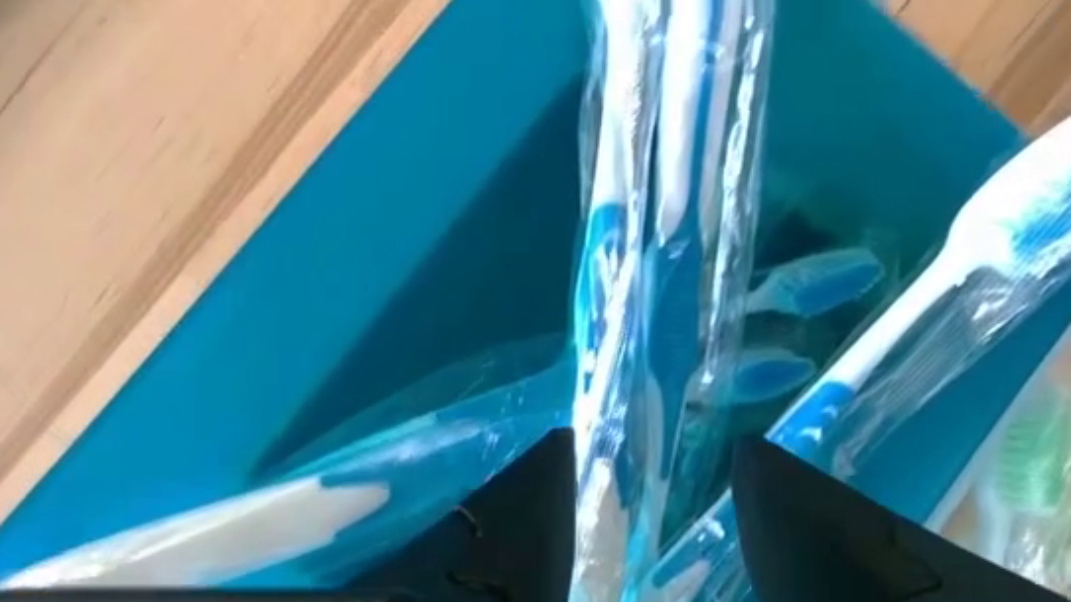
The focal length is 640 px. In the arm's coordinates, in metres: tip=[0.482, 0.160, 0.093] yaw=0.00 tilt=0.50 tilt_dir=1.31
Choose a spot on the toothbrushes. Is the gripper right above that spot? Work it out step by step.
Toothbrushes: pixel (1006, 218)
Spot straight below the gripper: (641, 469)
Gap right in the picture ~ 0.066 m
Gap up in the picture ~ 0.045 m
Picture right, in the arm's axes = (cos(yaw), sin(yaw)) = (cos(0.00), sin(0.00)) = (1.000, 0.000)
Picture up, in the arm's axes = (-sin(yaw), cos(yaw)) = (0.000, 1.000)
Move = gap right * picture right + gap up * picture up = 0.066 * (1.000, 0.000) + 0.045 * (0.000, 1.000) = (0.066, 0.045) m
New position = tip + move = (0.482, 0.160) + (0.066, 0.045) = (0.548, 0.205) m
Distance to move = sqrt(0.066**2 + 0.045**2) = 0.080 m
Lined up (within 0.02 m)? 0.080 >= 0.02, so no
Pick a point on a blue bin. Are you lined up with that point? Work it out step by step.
Blue bin: pixel (375, 257)
Spot straight below the gripper: (641, 469)
Gap right in the picture ~ -0.056 m
Gap up in the picture ~ 0.047 m
Picture right, in the arm's axes = (cos(yaw), sin(yaw)) = (cos(0.00), sin(0.00)) = (1.000, 0.000)
Picture up, in the arm's axes = (-sin(yaw), cos(yaw)) = (0.000, 1.000)
Move = gap right * picture right + gap up * picture up = -0.056 * (1.000, 0.000) + 0.047 * (0.000, 1.000) = (-0.056, 0.047) m
New position = tip + move = (0.482, 0.160) + (-0.056, 0.047) = (0.426, 0.207) m
Distance to move = sqrt((-0.056)**2 + 0.047**2) = 0.073 m
Lined up (within 0.02 m)? 0.073 >= 0.02, so no
